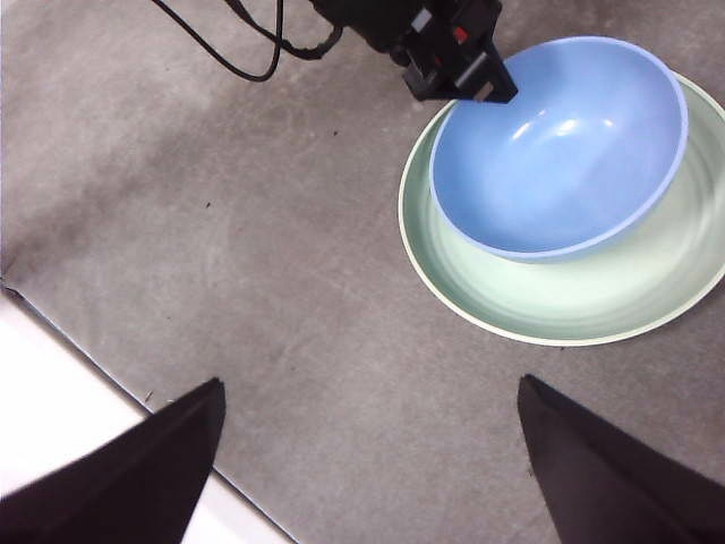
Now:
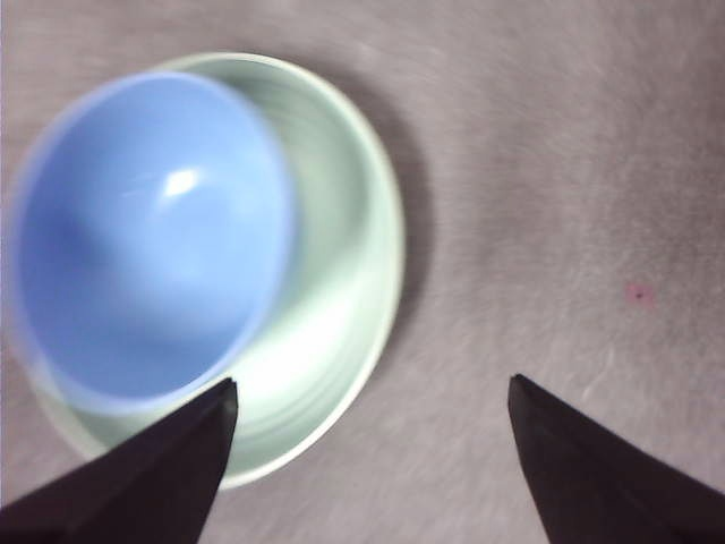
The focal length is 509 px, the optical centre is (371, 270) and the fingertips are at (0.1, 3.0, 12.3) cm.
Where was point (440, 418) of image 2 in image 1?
[702, 382]
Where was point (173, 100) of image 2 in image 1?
[617, 66]
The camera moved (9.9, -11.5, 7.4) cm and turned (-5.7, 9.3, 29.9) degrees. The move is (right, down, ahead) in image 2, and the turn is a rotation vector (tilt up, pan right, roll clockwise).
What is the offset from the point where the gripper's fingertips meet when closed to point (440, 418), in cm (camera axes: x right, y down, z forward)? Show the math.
In image 1: (702, 382)
Lens distortion: small
With the camera's turn undone = (702, 382) rotated by (5.7, -9.3, -29.9) degrees = (596, 181)
Shift in y = 181 - 418 = -237 px
Pixels from centre = 181 - 270 = -89 px
Depth = (focal length * move down - pixels from centre * move ahead) / shift = (509 * (-11.5) - (-89) * 7.4) / (-237) = (-5853.5 - (-658.6)) / (-237) = -5194.9 / (-237) = 21.9 cm
Right of the camera = (x - centre x) * depth / focal length = (440 - 371) * 21.9 / 509 = 3.0 cm
Down from the camera = (y - centre y) * depth / focal length = (418 - 270) * 21.9 / 509 = 6.4 cm
From the fingertips = (right, down, depth) - fingertips = (3.0, 6.4, 21.9) - (0.1, 3.0, 12.3) = (2.9, 3.4, 9.6) cm
Between the fingers? no
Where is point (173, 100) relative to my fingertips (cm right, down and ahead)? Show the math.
In image 1: (617, 66)
Lens distortion: small
With the camera's turn undone = (617, 66) rotated by (5.7, -9.3, -29.9) degrees = (391, -60)
Shift in x = 391 - 173 = 218 px
Pixels from centre = 391 - 371 = 20 px
Depth = (focal length * move right - pixels from centre * move ahead) / shift = (509 * 9.9 - 20 * 7.4) / 218 = (5039.1 - 148) / 218 = 4891.1 / 218 = 22.4 cm
Right of the camera = (x - centre x) * depth / focal length = (173 - 371) * 22.4 / 509 = -8.7 cm
Down from the camera = (y - centre y) * depth / focal length = (100 - 270) * 22.4 / 509 = -7.5 cm
From the fingertips = (right, down, depth) - fingertips = (-8.7, -7.5, 22.4) - (0.1, 3.0, 12.3) = (-8.8, -10.5, 10.1) cm
Between the fingers? no
